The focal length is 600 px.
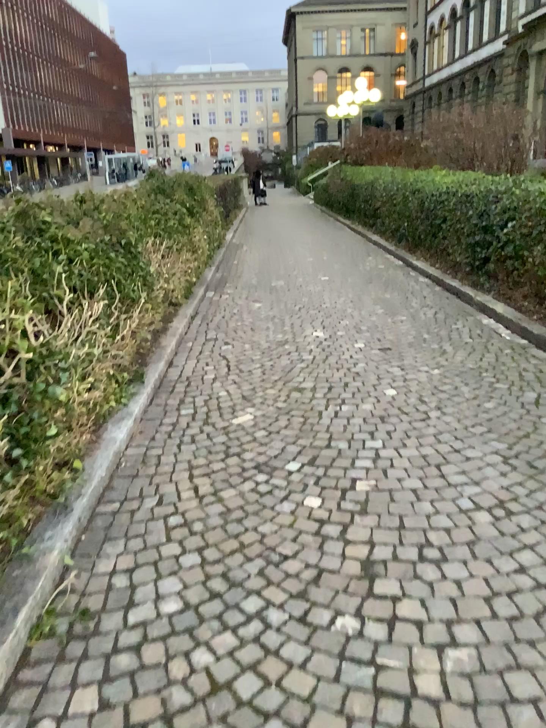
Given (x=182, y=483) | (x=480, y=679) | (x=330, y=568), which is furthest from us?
(x=182, y=483)

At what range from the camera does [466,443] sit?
321cm

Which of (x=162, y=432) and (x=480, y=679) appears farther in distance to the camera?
(x=162, y=432)

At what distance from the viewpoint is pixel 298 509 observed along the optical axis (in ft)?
8.77

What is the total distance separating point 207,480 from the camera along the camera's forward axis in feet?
9.77

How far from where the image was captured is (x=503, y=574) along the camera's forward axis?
2180 millimetres

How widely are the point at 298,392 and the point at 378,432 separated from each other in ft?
2.62

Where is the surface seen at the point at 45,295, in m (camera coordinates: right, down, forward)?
(-1.13, -0.30, 3.00)

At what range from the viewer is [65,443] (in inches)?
113

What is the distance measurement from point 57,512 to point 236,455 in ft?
3.21

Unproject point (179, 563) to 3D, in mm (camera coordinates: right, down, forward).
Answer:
(-362, 810, 2350)

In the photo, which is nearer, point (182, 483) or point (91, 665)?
point (91, 665)

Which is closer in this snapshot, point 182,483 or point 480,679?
point 480,679

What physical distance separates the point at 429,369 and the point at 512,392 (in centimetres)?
63

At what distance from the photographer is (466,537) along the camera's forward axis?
2.40 meters

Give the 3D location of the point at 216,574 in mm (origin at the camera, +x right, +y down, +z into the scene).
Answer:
(-210, 824, 2266)

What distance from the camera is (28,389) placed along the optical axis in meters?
2.66

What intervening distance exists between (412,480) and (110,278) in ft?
8.02

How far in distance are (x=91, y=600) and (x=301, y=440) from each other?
150 centimetres

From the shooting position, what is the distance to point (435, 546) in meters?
2.36

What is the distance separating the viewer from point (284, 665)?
1.83 meters

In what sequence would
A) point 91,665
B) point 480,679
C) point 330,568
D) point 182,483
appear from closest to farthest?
point 480,679, point 91,665, point 330,568, point 182,483

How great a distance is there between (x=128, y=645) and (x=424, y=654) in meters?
0.94
